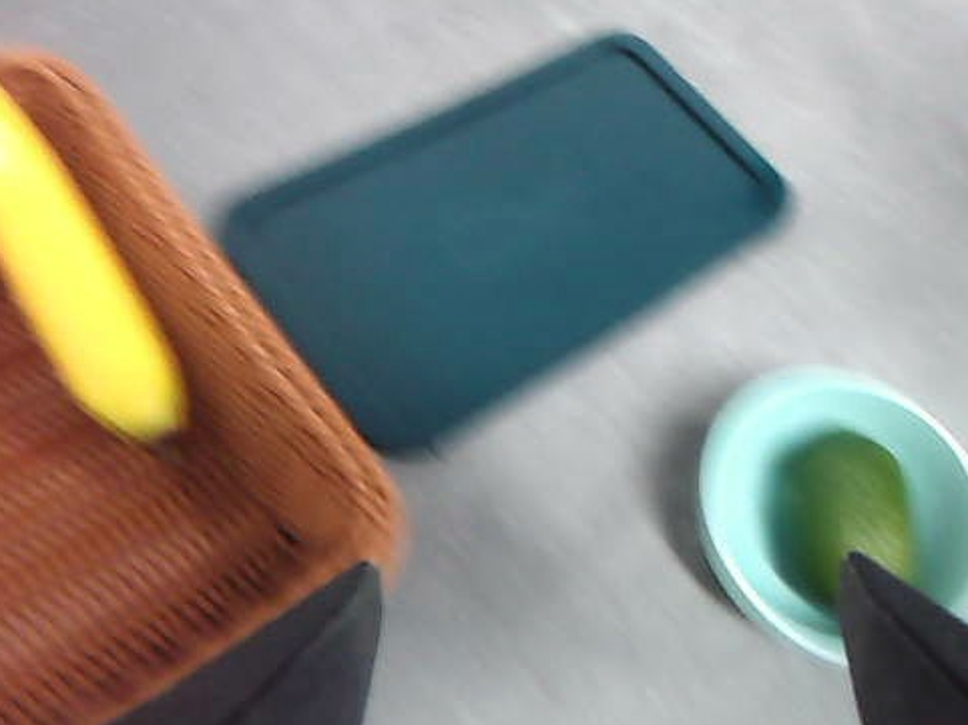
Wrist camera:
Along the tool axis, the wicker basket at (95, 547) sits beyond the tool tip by 19.5 centimeters.
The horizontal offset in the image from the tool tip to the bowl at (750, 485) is 6.0 centimeters to the right.
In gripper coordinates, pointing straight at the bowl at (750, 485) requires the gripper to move down.
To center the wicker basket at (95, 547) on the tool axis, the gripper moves 19.7 centimeters to the left and 11.5 centimeters down.
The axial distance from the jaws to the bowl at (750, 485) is 26.0 centimeters.
